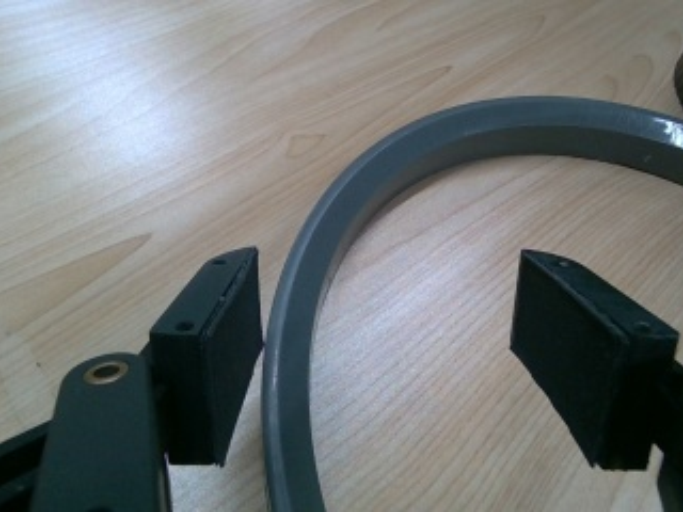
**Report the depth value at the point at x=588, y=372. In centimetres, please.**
7.4 centimetres

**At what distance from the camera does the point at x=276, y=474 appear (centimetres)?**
9.6 centimetres

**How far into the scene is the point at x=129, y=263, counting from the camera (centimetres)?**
15.5 centimetres

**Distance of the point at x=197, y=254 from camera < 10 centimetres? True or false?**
false

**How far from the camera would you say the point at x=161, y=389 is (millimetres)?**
69 millimetres

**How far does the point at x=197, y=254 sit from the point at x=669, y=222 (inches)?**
7.6 inches

